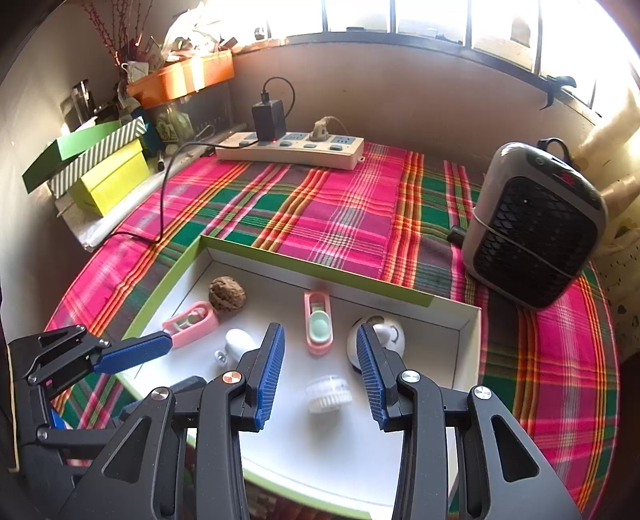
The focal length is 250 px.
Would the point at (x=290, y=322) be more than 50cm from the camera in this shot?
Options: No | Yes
No
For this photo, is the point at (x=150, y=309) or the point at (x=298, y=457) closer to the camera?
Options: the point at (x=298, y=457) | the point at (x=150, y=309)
the point at (x=298, y=457)
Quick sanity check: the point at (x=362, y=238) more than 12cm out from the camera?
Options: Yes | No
Yes
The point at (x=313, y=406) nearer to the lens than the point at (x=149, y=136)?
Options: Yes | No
Yes
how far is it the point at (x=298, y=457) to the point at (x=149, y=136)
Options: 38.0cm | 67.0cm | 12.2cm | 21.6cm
67.0cm
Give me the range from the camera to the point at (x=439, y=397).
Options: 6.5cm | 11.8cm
6.5cm
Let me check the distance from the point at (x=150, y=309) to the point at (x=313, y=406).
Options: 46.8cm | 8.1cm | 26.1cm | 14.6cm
14.6cm
